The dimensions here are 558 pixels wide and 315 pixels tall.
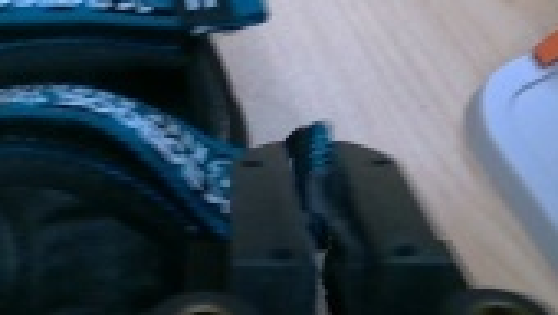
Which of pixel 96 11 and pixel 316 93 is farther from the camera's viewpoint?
pixel 316 93

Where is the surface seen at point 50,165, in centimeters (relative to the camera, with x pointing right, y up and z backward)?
(-3.4, -0.1, -10.4)

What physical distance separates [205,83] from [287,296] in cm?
9.4

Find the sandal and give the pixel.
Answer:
(31, 234)

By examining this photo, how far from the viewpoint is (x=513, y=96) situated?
0.222 metres

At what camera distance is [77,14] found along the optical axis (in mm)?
148

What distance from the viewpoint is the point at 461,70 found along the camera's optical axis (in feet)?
0.771

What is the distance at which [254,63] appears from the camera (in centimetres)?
22.1

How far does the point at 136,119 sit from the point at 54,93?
13 mm

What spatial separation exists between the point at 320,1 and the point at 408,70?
3.7 cm

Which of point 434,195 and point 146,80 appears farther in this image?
point 434,195

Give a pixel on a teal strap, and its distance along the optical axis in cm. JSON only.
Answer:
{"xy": [47, 106], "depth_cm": 10.4}

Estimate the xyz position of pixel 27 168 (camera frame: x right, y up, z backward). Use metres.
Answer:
(-0.037, -0.002, -0.103)

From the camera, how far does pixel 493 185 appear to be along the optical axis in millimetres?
218

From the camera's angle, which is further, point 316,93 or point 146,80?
point 316,93

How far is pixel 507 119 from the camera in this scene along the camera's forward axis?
0.716 ft

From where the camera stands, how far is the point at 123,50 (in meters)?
0.153

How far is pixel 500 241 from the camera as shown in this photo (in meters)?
0.211

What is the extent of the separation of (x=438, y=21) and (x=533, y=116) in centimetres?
4.6
